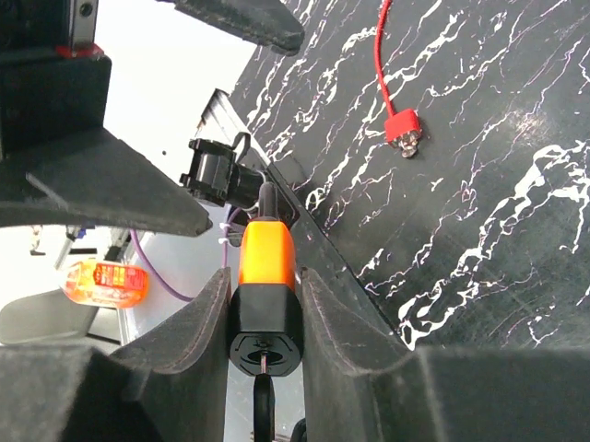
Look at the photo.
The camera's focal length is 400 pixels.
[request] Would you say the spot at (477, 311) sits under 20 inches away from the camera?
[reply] Yes.
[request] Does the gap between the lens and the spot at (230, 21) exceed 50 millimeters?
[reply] Yes.
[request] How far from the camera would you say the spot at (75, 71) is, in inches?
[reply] Roughly 6.3 inches.
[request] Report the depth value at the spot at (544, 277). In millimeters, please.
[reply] Roughly 320 millimeters.
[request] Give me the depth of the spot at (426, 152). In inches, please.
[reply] Roughly 16.8 inches.
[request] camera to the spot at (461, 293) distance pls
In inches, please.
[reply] Roughly 14.3 inches.
